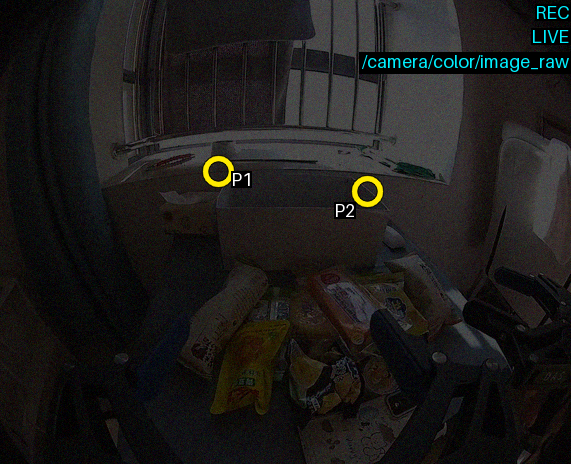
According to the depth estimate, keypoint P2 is 0.424 meters from the camera.
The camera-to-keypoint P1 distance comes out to 0.527 meters.
